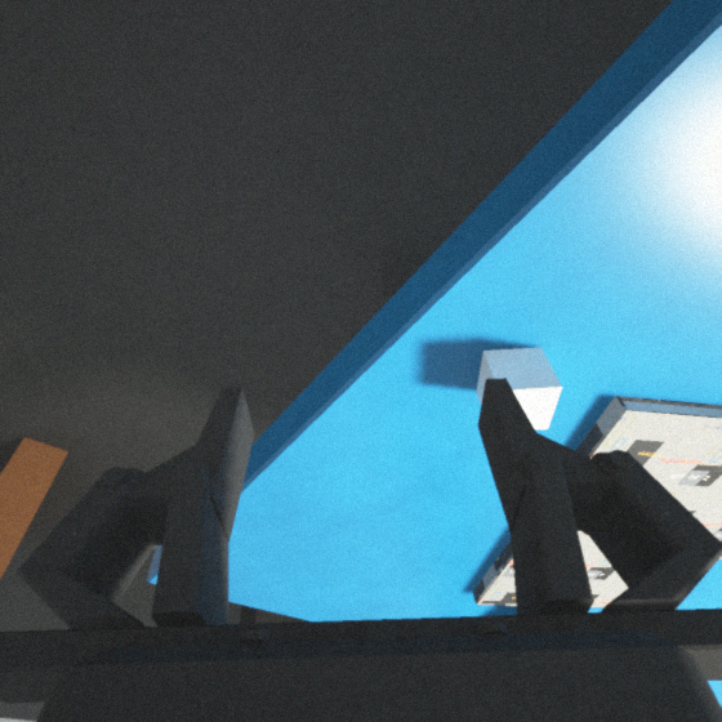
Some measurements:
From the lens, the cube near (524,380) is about 18.8cm away.
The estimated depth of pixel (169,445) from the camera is 138.0cm.
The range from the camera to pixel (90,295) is 103.3cm.
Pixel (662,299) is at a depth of 18.9cm.
